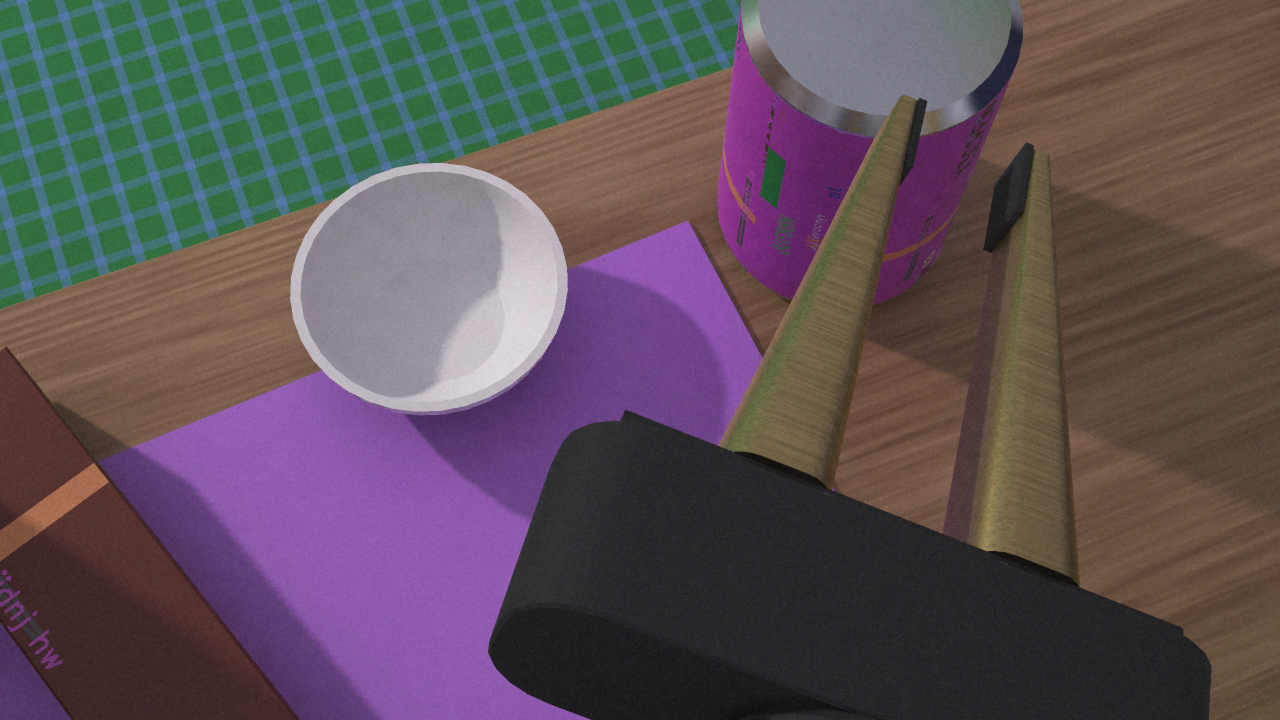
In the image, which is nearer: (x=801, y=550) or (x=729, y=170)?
(x=801, y=550)

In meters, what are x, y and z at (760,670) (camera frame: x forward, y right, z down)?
(0.263, 0.019, 0.049)

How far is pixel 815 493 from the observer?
28.4 centimetres

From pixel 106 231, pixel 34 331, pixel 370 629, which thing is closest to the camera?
pixel 370 629

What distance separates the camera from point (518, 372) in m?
0.474

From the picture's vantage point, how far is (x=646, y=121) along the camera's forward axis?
545 mm

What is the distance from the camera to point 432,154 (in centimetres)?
148.2

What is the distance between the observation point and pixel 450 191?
1.661 feet

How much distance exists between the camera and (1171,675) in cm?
28.5

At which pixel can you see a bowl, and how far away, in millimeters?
[429, 288], 513 millimeters

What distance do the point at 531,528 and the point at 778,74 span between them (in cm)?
18.2

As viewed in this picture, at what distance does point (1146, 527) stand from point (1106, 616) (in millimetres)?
216

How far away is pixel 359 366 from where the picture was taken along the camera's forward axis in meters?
0.495

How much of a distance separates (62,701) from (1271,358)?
366 millimetres

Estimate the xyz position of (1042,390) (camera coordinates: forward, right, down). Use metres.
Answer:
(0.321, 0.078, 0.006)

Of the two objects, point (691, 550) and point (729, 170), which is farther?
point (729, 170)

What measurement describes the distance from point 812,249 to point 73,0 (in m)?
1.241

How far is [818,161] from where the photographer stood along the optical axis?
0.439 metres
